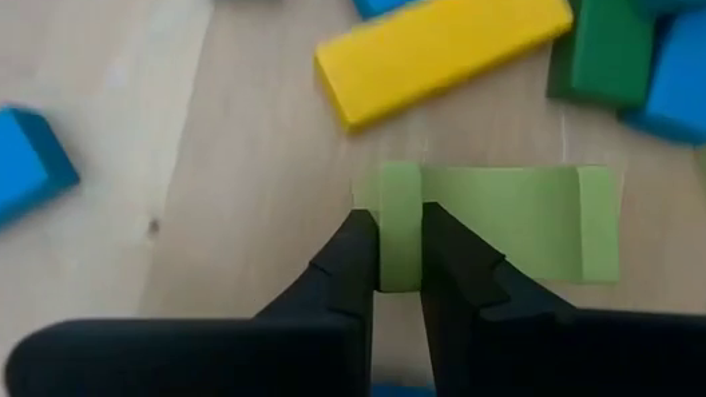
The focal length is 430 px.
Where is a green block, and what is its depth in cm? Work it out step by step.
Pixel: (603, 51)
Opposite edges: (572, 6), (651, 18)
Span in pixels = √((651 − 572)² + (18 − 6)²) = 80 px
Actual span ≈ 2.3 cm
Distance from the camera = focal length × actual span / span in pixels = 430 × 2.3 / 80 = 12.4 cm
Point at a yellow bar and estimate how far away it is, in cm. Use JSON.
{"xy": [423, 48], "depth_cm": 12.3}
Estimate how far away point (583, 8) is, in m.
0.128
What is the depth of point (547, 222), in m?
0.118
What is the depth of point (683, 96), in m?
0.127
